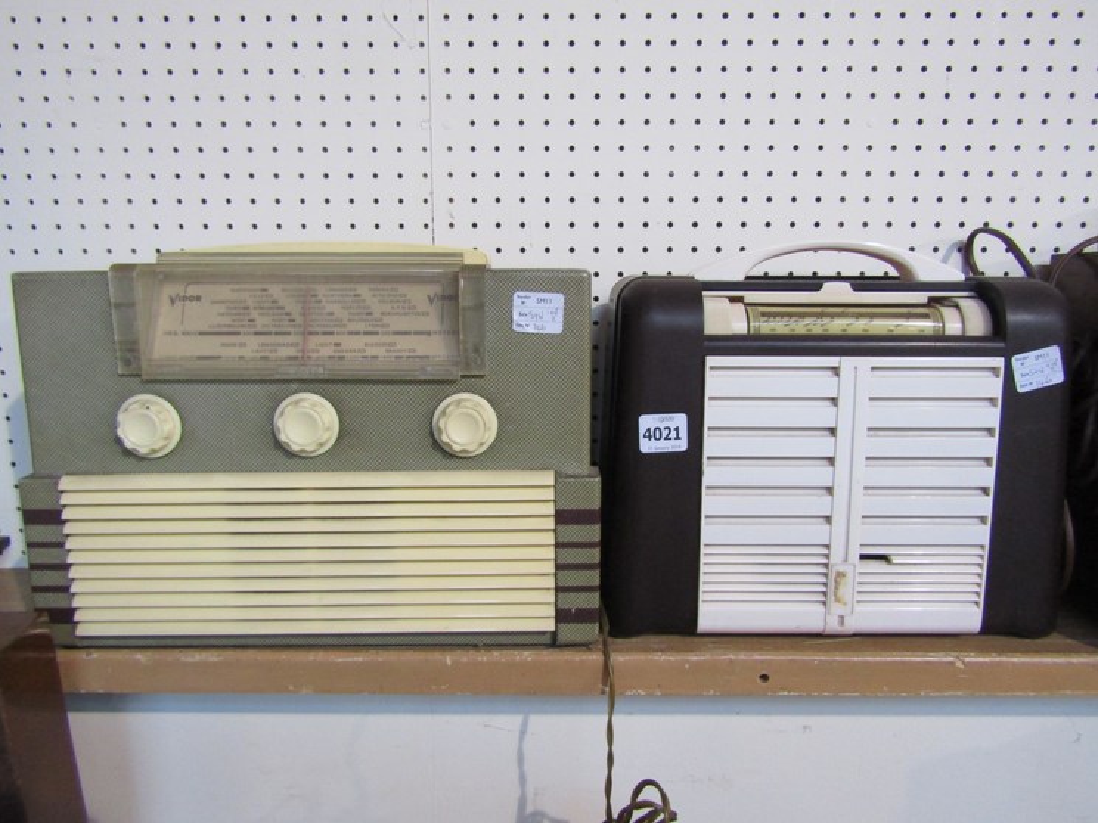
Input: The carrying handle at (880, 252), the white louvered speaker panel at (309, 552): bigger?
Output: the white louvered speaker panel
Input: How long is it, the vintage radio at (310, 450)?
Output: 35.0 cm
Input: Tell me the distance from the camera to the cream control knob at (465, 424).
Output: 44.2 cm
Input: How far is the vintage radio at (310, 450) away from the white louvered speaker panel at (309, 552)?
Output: 6.8 cm
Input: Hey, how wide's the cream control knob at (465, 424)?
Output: 3.9 cm
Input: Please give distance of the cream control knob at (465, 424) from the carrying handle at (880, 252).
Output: 30.9 cm
